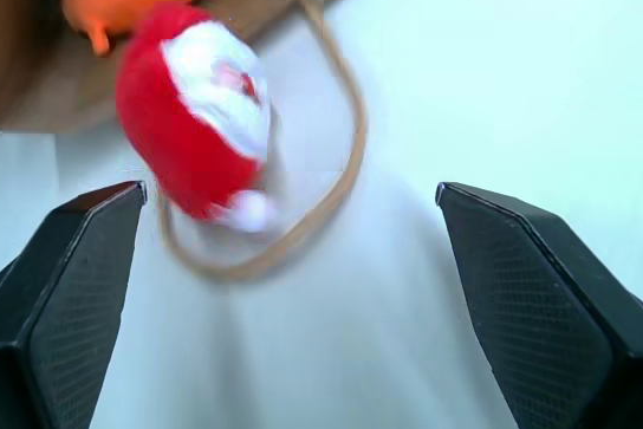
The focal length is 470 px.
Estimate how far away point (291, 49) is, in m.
0.193
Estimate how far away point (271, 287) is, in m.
0.147
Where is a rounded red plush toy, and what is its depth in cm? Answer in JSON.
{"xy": [192, 86], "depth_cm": 13.6}
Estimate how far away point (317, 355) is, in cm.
13.2
